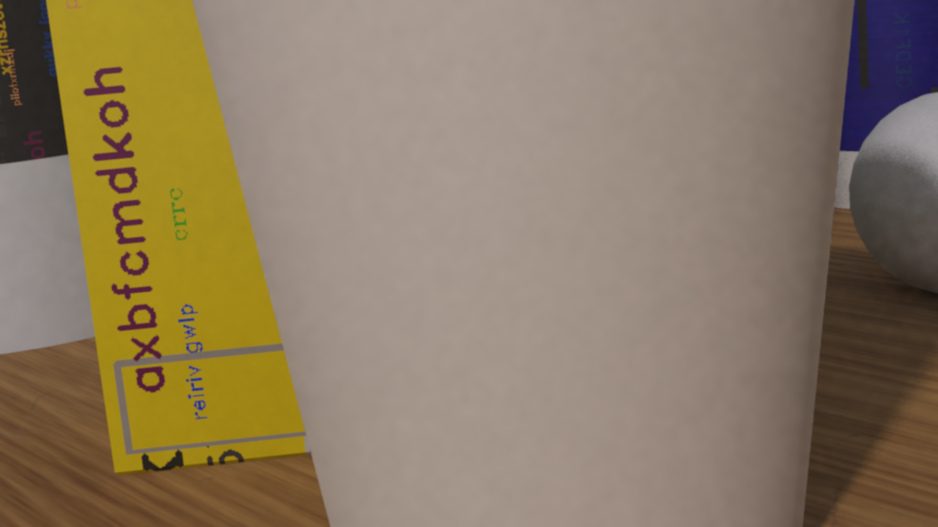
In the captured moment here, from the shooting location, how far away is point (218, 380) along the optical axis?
238mm

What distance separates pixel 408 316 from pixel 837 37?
0.055 metres

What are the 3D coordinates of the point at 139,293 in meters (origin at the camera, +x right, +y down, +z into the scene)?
(-0.050, 0.005, 0.234)

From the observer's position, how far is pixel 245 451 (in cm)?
24.0

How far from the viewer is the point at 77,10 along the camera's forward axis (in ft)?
0.738

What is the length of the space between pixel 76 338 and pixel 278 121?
0.605 ft

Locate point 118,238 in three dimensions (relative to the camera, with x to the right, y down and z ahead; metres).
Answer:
(-0.053, -0.004, 0.232)

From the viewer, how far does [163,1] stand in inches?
8.88

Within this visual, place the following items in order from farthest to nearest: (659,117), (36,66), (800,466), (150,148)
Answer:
1. (36,66)
2. (150,148)
3. (800,466)
4. (659,117)

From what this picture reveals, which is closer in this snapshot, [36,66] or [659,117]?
[659,117]

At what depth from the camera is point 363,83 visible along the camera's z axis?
0.152 metres

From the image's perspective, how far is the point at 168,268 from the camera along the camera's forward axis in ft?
0.767

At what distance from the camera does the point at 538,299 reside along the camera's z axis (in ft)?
0.508

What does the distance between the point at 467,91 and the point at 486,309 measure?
0.023 metres

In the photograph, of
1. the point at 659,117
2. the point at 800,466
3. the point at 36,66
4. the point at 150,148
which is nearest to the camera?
the point at 659,117

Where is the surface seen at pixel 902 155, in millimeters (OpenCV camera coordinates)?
(81, -20, 288)

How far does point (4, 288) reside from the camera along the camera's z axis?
323 millimetres

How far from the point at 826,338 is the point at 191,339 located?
117mm

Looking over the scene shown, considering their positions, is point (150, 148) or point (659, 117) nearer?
point (659, 117)

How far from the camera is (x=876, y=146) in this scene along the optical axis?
0.295 metres

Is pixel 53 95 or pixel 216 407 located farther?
pixel 53 95
